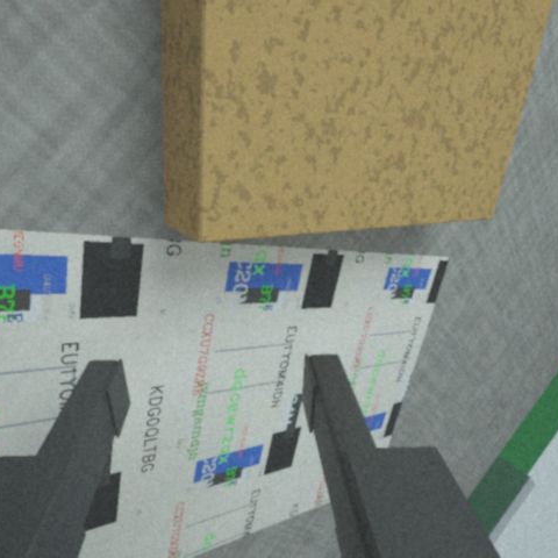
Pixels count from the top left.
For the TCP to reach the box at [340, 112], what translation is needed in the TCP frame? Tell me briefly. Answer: 1.9 inches right, 3.4 inches up and 2.0 inches forward.
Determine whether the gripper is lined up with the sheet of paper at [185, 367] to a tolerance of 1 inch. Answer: no
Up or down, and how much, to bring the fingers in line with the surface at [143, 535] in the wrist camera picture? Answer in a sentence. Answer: Move 5.4 inches down.
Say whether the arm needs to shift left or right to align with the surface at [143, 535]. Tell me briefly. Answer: Going by the photo, left.
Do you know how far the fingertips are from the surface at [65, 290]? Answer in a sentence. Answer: I'd put it at 2.8 inches.
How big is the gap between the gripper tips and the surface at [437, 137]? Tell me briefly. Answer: Close to 5.9 inches.
